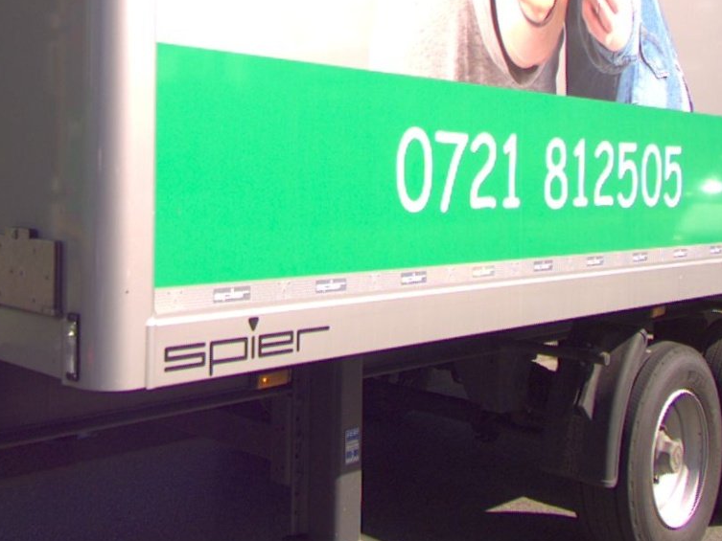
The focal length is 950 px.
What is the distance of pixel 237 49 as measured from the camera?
6.58 ft

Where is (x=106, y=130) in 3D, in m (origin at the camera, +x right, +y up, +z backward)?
(-0.51, 0.27, -1.87)

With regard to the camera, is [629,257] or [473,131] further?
[629,257]

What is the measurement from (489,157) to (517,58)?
309 mm

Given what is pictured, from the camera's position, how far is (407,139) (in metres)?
2.49

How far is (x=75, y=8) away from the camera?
1913mm

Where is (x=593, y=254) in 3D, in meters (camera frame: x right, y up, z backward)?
(0.71, 0.06, -3.20)

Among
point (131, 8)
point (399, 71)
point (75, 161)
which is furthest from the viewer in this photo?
point (399, 71)

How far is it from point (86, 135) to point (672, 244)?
98.0 inches

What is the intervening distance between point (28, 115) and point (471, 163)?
1222mm

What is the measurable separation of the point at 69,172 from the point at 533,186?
4.99 ft

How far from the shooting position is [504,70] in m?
2.82

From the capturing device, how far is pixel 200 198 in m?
1.96

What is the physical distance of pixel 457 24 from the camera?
104 inches

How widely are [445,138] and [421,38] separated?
265 millimetres

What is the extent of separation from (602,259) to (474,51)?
89 cm

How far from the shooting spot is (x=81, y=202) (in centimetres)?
194

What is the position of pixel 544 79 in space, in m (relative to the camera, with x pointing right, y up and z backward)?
(0.53, 0.55, -2.97)

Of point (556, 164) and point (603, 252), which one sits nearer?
point (556, 164)

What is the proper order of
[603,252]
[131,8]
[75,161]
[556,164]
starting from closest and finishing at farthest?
[131,8] → [75,161] → [556,164] → [603,252]

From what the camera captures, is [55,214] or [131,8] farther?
[55,214]

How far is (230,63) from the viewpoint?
185 cm

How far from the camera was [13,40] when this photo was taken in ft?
6.93
